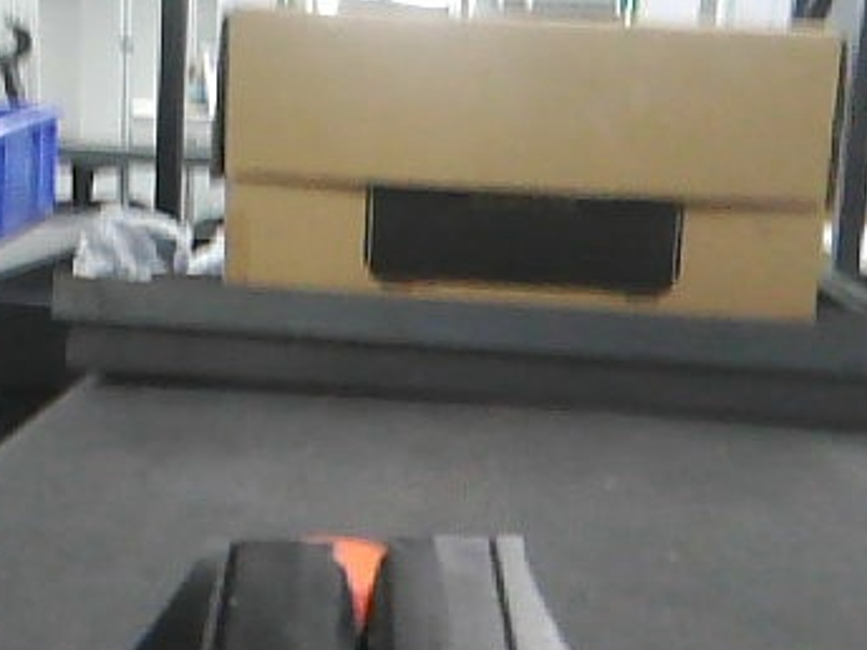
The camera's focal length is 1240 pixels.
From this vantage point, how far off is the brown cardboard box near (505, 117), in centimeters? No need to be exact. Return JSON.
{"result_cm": 94}
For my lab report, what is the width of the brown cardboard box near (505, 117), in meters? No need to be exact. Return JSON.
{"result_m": 0.21}
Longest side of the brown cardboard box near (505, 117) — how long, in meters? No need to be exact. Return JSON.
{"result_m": 0.46}
